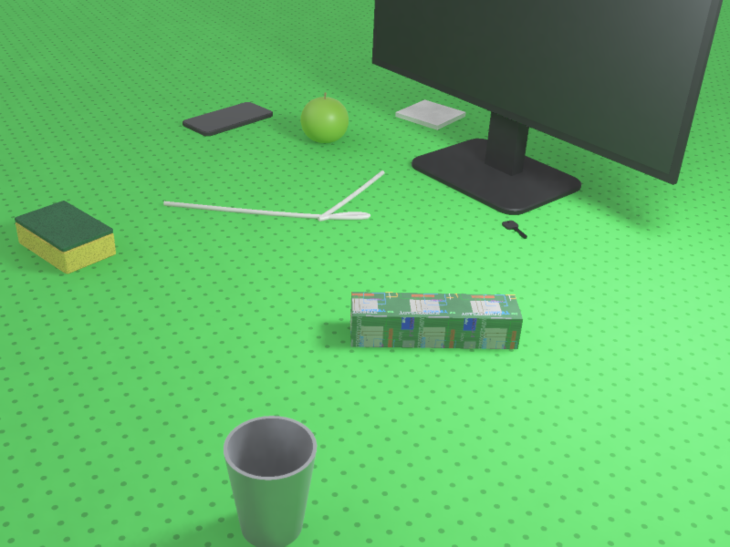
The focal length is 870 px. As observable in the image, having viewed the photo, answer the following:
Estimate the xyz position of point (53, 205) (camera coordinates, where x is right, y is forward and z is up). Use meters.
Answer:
(-0.394, 1.105, 0.086)

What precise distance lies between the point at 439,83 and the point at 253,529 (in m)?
0.85

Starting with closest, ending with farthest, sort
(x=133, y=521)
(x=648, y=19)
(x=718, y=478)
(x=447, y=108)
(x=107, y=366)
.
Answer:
(x=133, y=521)
(x=718, y=478)
(x=107, y=366)
(x=648, y=19)
(x=447, y=108)

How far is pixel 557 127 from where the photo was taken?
1198mm

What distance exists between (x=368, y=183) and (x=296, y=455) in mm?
632

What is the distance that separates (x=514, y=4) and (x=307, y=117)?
0.37 metres

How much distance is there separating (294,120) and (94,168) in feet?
1.17

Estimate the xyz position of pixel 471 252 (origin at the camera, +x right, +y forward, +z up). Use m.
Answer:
(0.136, 1.121, 0.026)

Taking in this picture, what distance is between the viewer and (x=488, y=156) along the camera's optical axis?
4.360 feet

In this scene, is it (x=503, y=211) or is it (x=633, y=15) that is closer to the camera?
(x=633, y=15)

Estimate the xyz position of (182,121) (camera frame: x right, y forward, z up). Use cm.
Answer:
(-30.1, 144.2, 25.1)

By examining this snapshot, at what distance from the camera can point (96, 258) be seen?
105.6 centimetres

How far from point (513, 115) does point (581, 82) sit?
132 millimetres

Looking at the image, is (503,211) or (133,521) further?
(503,211)

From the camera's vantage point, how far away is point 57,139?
1377 millimetres

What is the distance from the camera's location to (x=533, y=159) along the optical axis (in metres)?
1.36

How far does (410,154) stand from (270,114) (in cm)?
26.9

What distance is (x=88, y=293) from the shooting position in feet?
3.29

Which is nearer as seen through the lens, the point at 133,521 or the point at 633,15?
the point at 133,521

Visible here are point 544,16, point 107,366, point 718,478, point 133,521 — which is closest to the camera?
point 133,521

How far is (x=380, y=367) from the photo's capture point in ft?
2.97

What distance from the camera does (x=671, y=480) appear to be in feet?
2.56

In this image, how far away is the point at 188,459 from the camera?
778mm
